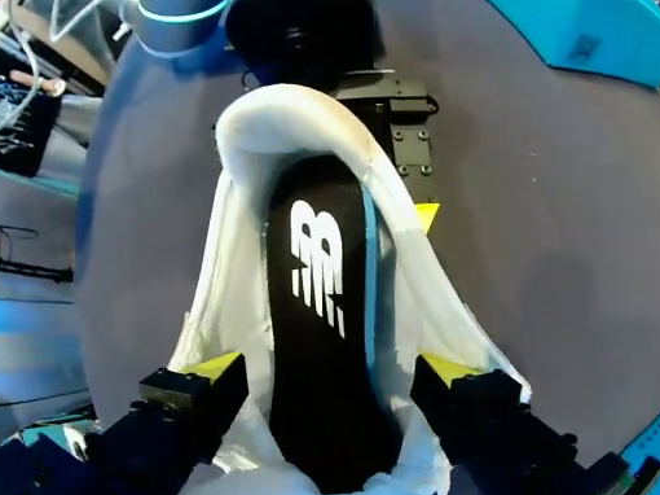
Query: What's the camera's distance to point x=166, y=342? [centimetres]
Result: about 20.5 cm
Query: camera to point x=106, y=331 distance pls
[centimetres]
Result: about 22.9 cm
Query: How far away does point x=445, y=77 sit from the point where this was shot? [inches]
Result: about 7.3 in
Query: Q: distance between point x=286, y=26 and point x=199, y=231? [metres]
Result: about 0.174 m
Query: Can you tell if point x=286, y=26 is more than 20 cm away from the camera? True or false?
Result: false
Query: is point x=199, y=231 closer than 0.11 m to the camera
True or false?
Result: false
